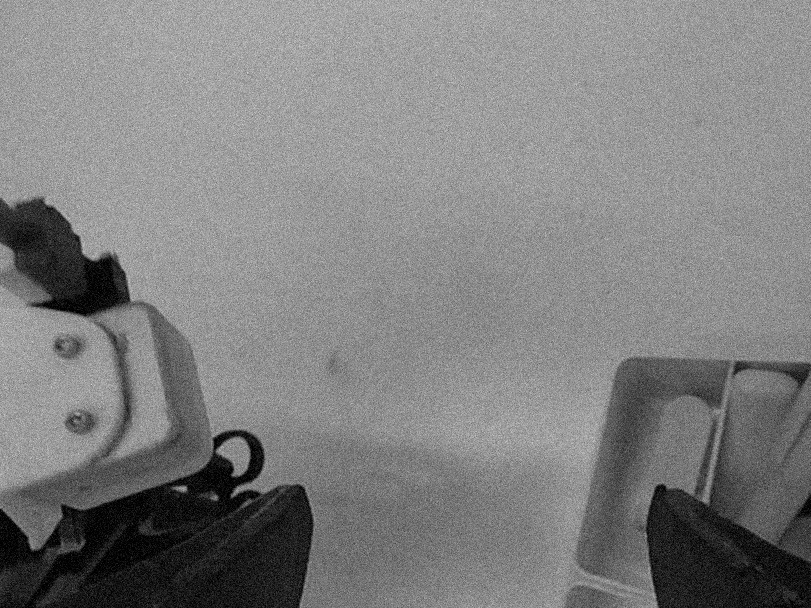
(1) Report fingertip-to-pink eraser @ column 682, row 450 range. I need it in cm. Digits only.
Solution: 20.2
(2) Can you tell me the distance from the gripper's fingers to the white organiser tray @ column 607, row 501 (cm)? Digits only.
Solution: 20.0
